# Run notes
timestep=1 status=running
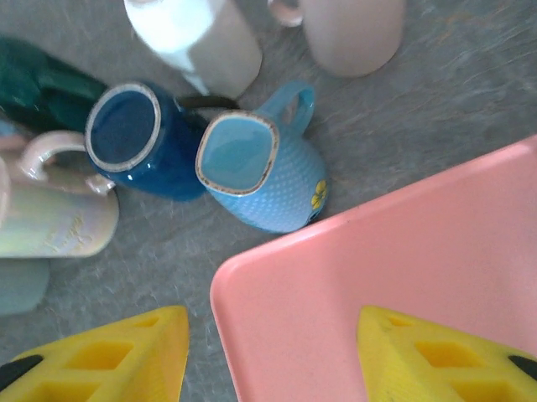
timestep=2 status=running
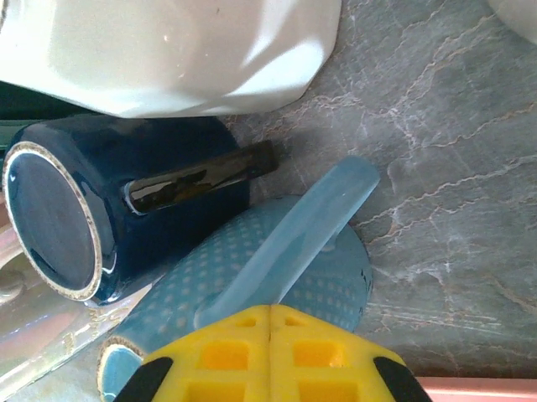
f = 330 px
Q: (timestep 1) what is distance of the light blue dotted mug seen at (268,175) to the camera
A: Approximately 18.4 centimetres
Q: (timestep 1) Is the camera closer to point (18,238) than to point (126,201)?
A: Yes
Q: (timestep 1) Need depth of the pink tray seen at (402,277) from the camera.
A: Approximately 24.6 centimetres
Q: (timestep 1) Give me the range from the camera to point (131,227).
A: Approximately 33.3 centimetres
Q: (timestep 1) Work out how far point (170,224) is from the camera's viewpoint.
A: Approximately 31.9 centimetres
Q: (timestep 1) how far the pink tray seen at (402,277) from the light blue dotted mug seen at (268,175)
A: Approximately 13.8 centimetres
